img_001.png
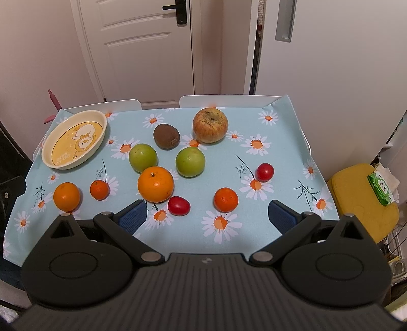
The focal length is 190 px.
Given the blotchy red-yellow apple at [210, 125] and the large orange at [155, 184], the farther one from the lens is the blotchy red-yellow apple.
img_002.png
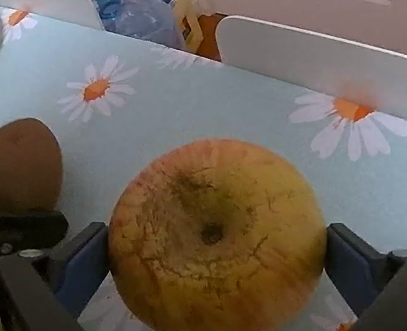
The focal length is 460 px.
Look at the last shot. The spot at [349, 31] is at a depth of 1.272 m.
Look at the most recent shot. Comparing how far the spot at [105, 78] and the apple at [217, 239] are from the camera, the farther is the spot at [105, 78].
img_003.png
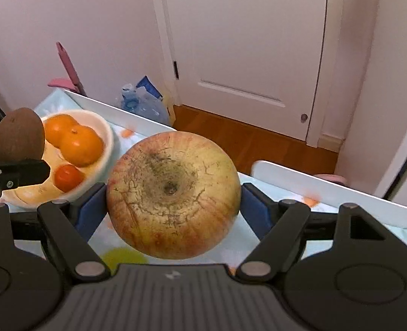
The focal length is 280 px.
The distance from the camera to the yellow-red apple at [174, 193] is 0.118 m.
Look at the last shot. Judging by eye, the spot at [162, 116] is 1.066 m from the camera.
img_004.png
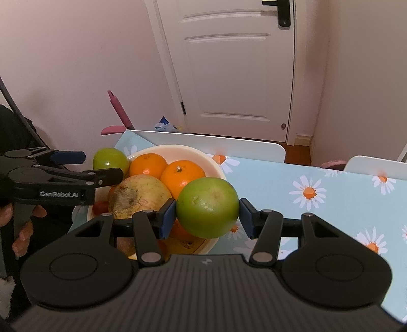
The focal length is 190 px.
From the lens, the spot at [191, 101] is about 1.314 m away.
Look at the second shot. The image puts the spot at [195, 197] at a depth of 0.139 m.
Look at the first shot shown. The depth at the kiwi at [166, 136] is 0.374 m.
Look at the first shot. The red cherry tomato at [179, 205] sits 0.285 m from the camera.
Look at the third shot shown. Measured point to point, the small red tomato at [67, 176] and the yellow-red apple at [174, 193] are 0.279 m apart.
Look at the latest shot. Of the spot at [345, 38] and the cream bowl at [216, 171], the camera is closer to the cream bowl at [216, 171].
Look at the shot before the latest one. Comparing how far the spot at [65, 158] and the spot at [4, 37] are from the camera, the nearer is the spot at [65, 158].
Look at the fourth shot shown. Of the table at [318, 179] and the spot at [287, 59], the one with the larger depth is the spot at [287, 59].
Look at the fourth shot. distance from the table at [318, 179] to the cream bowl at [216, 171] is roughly 0.152 m
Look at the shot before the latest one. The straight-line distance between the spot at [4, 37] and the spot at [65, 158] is 0.652 m.
